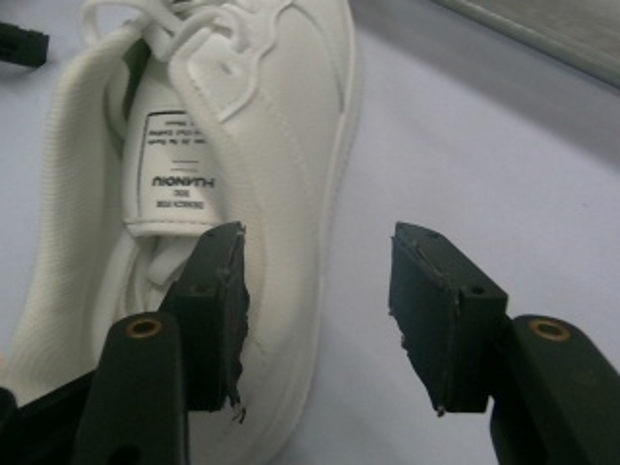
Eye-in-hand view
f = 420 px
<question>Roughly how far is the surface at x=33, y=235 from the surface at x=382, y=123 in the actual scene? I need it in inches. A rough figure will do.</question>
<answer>Approximately 8in.</answer>
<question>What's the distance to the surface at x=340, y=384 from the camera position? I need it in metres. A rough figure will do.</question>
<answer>That's 0.18m.</answer>
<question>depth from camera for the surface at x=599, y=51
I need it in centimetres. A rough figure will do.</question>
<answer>Its depth is about 21cm.</answer>
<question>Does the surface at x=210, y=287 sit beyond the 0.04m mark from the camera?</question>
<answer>yes</answer>
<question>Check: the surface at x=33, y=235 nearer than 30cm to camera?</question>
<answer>yes</answer>
